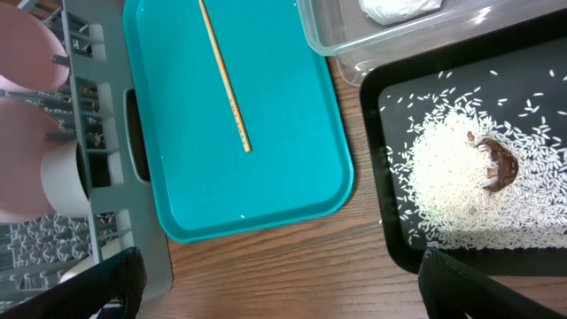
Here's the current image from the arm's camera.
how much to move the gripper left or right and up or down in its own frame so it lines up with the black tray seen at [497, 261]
Right by 185 mm, down by 111 mm.
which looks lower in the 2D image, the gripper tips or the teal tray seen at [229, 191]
The gripper tips.
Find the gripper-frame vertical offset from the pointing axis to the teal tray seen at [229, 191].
Down by 131 mm.
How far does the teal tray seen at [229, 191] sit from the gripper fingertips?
302 mm.
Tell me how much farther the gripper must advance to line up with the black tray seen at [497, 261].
115 mm.
